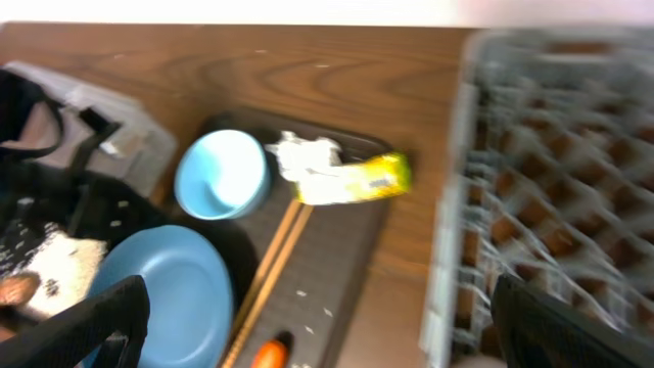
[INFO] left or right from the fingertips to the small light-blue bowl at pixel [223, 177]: left
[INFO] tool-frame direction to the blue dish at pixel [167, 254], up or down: down
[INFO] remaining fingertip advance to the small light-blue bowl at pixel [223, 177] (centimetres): 35.7
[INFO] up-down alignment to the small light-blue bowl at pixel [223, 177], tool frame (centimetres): down: 11.7
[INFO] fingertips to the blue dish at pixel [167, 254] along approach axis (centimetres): 28.6
